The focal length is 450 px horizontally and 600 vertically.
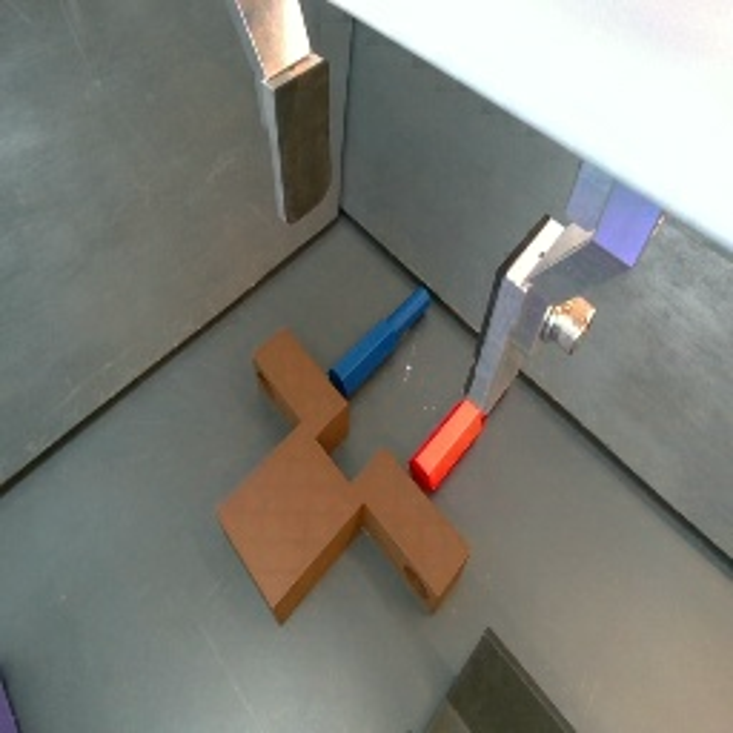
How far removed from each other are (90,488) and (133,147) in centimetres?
19.0

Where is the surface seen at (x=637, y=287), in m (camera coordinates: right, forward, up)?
(0.195, 0.310, 0.043)

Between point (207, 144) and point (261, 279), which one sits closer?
point (207, 144)

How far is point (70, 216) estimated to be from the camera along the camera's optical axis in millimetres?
316

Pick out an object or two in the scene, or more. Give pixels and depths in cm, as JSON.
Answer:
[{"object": "red bar", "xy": [450, 448], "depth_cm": 30.5}]

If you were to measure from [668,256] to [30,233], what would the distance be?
1.429 ft

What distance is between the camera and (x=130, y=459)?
321mm

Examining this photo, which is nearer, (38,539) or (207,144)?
(38,539)

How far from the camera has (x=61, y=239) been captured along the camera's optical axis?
314mm

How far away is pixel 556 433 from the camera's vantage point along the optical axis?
33.3 cm

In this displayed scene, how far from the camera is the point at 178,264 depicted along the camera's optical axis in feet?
1.171

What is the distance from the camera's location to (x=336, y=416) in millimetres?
305

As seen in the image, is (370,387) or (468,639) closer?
(468,639)

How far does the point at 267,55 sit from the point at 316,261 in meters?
0.273

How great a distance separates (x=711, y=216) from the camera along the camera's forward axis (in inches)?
2.37

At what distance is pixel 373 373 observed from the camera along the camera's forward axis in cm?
35.7

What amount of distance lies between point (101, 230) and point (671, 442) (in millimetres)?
416

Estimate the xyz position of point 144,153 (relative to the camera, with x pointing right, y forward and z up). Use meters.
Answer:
(-0.163, 0.340, 0.124)
